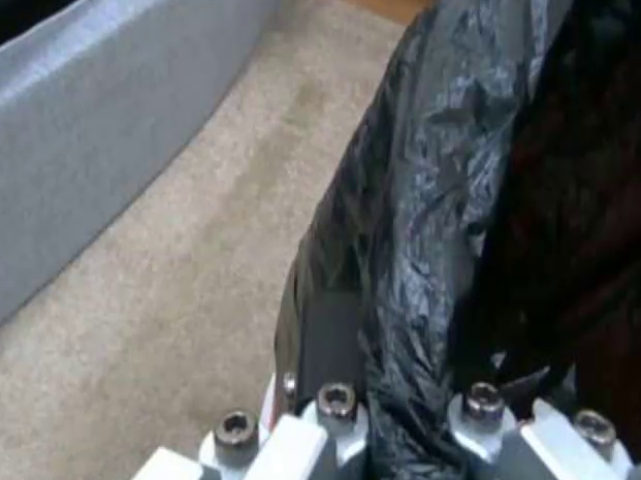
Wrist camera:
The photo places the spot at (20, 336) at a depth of 0.504 m.
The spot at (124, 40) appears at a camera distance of 0.518 m.
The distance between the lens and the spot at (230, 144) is 0.690 m.
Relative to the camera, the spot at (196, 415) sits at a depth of 0.479 m.
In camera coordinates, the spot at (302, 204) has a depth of 0.642 m.
